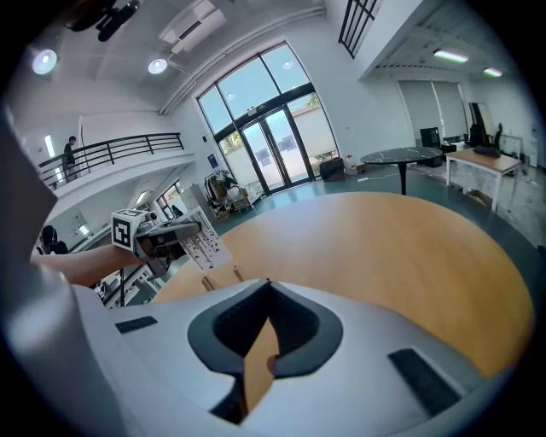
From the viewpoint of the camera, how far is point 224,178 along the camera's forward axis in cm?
383.6

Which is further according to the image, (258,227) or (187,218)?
(258,227)

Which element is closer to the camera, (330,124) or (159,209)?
(330,124)

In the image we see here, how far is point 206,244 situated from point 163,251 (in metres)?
0.10

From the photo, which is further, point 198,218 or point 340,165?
point 340,165

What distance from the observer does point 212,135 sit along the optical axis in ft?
11.92

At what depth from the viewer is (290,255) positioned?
0.31 meters

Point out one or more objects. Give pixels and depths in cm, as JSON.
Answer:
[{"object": "white printed card", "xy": [204, 245], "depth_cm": 25.7}]

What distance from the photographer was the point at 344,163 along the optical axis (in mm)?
2843

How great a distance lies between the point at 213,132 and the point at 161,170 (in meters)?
2.06

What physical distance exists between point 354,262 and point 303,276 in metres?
0.10

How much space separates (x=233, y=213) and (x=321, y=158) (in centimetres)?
320.0

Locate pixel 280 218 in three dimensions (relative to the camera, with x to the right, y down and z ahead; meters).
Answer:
(0.043, 0.003, 0.516)

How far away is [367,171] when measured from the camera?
8.758 ft

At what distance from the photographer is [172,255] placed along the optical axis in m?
0.26

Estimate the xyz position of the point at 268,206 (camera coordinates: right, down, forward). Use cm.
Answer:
(-3.2, -28.8, 327.6)

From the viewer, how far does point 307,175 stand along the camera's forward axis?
3657 millimetres

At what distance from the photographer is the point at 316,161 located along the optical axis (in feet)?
11.20
